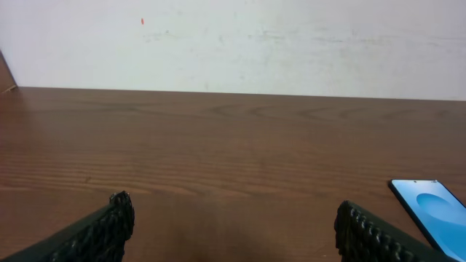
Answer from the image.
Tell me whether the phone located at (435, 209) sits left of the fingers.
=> no
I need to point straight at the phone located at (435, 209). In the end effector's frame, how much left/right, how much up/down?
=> Aligning the claw with the phone located at (435, 209) in the gripper frame takes 0.255 metres to the right and 0.148 metres down.
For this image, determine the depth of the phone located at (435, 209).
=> The camera is 0.297 metres from the phone located at (435, 209).
